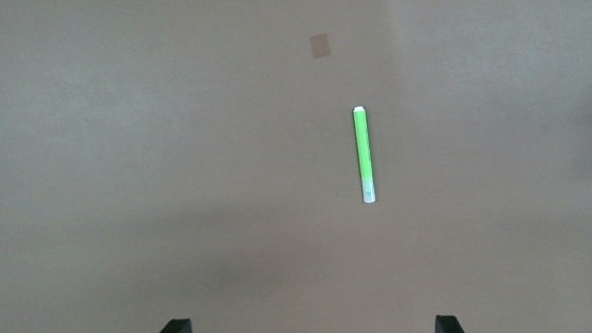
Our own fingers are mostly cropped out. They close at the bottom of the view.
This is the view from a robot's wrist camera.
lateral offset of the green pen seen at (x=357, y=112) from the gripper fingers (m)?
Right by 0.032 metres.
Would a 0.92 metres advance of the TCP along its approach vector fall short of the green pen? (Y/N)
N.
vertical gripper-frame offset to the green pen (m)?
Up by 0.105 metres.
